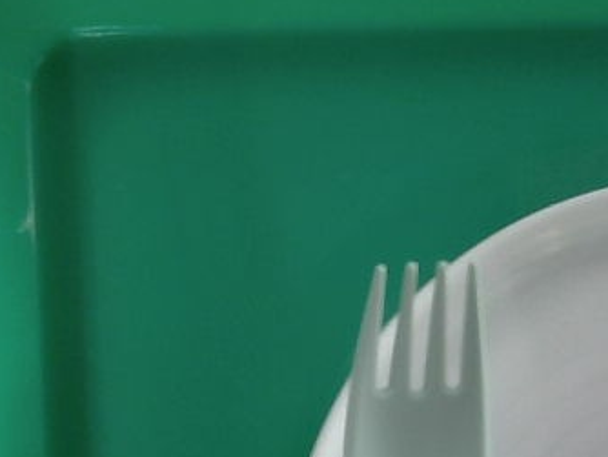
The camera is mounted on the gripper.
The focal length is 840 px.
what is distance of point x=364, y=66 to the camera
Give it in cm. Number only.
20
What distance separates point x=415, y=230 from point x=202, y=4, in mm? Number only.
71
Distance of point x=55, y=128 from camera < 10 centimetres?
no
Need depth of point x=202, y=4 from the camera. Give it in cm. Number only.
19
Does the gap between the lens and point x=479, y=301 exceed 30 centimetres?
no
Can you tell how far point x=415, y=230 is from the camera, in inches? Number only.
8
